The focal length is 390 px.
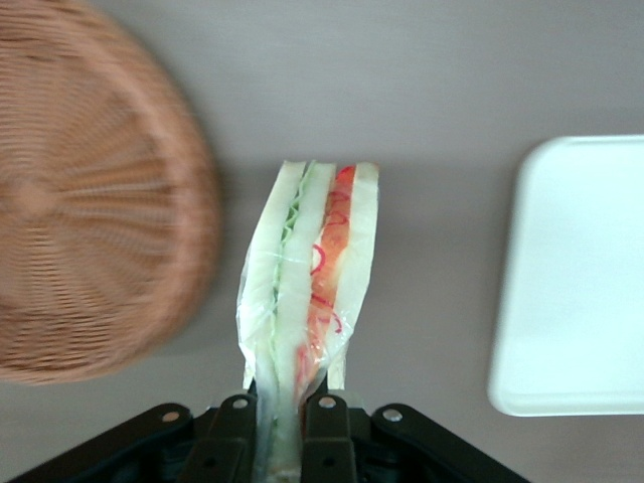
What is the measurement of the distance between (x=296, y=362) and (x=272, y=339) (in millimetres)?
12

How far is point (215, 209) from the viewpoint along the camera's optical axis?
0.323 metres

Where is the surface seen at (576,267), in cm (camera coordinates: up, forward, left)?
(-1.8, 33.8, -21.9)

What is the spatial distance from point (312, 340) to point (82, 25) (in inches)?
9.49

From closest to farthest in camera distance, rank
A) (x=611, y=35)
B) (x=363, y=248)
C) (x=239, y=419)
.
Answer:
(x=239, y=419)
(x=363, y=248)
(x=611, y=35)

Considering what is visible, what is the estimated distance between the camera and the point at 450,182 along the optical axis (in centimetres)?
31.6

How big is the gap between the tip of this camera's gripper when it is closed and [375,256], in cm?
18.8

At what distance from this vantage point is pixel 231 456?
3.43 inches

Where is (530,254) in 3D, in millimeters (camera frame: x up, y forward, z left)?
(-6, 334, -177)

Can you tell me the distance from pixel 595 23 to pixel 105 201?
0.389m

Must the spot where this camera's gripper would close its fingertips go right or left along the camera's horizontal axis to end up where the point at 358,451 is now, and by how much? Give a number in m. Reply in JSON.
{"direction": "right", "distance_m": 0.021}

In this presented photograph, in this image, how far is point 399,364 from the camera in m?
0.374

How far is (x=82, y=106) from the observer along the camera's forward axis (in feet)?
0.936

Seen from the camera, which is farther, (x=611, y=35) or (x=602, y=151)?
(x=602, y=151)

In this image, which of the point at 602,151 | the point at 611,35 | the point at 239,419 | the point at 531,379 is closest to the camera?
the point at 239,419

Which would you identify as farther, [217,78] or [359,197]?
[217,78]

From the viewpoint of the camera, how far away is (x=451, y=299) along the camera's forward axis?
1.152 feet

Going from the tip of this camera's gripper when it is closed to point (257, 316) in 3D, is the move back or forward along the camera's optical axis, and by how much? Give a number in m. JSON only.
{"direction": "back", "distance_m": 0.026}

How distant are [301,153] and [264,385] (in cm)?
21.5

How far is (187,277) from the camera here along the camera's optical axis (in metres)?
0.289

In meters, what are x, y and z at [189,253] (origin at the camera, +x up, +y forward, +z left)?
(-0.005, 0.284, 0.098)

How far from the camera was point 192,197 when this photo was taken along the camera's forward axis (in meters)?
0.268

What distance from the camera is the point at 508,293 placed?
34.7cm

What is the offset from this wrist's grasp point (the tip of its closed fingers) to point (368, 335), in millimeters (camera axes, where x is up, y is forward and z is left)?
(-30, 200, -53)

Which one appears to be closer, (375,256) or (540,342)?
(375,256)

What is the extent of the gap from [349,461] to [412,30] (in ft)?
0.939

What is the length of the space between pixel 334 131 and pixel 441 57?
0.308 ft
